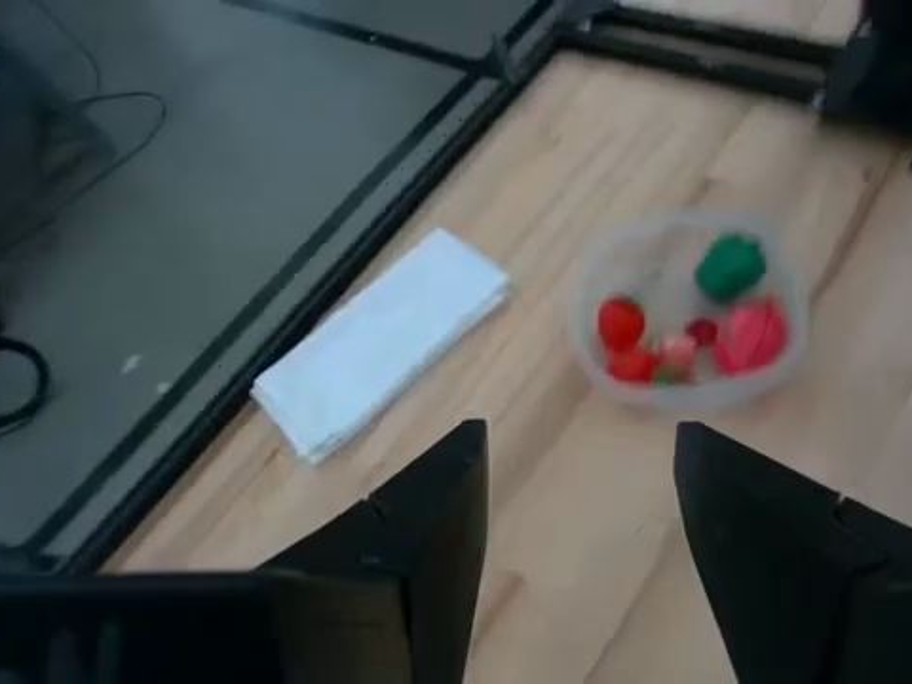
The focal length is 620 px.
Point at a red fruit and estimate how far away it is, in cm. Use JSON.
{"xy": [622, 316], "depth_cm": 48.0}
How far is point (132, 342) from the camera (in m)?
1.823
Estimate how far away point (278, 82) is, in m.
2.346
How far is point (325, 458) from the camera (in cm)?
52.1
